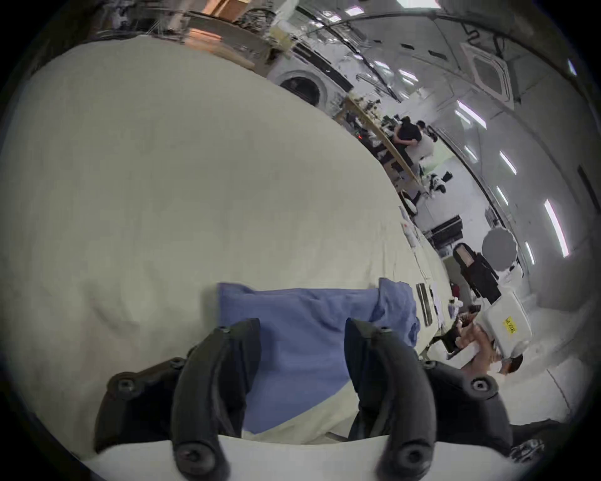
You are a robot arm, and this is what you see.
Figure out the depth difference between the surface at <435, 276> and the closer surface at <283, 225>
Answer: 129.3 cm
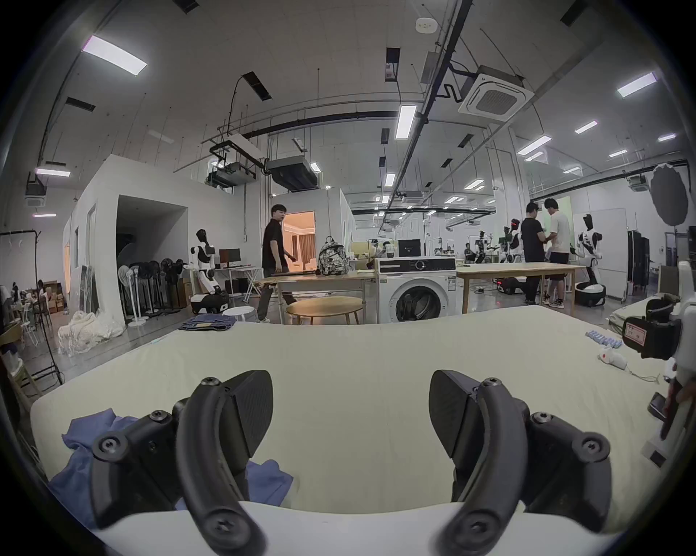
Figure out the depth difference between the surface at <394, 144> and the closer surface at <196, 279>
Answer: 267.1 cm
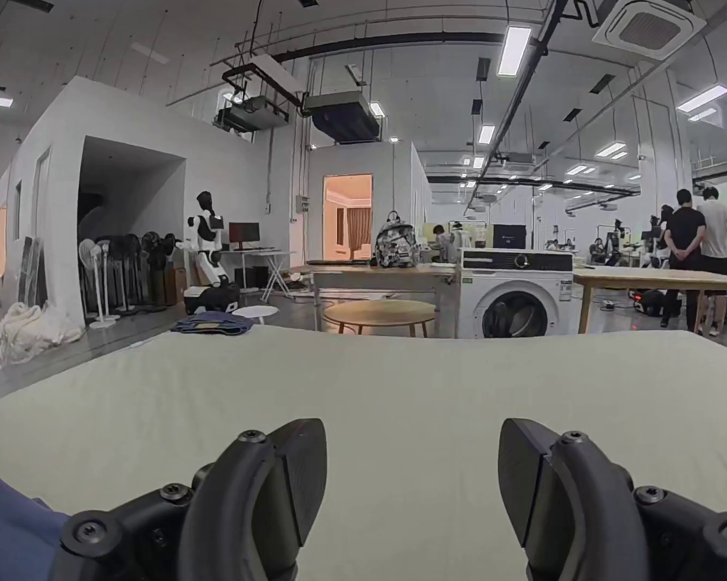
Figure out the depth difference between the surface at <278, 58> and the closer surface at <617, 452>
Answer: 331.9 cm
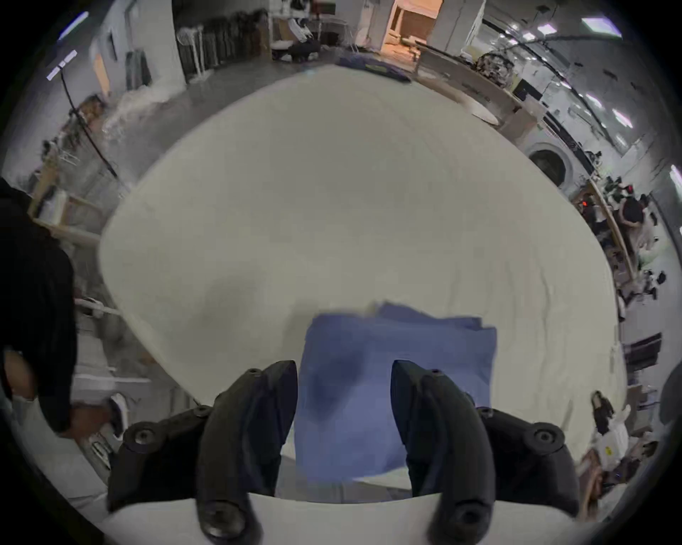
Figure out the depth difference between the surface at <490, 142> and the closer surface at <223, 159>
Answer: 21.2 cm
